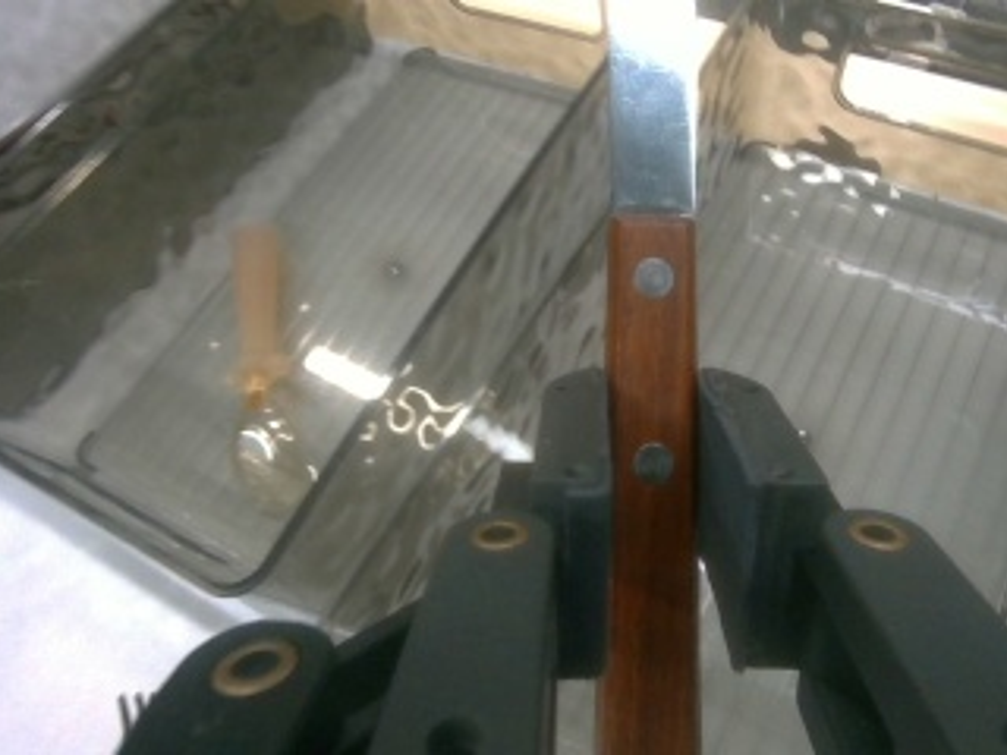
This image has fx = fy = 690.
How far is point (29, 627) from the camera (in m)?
0.241
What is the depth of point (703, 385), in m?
0.089
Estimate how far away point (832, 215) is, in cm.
28.3
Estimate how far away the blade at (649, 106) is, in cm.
9.4
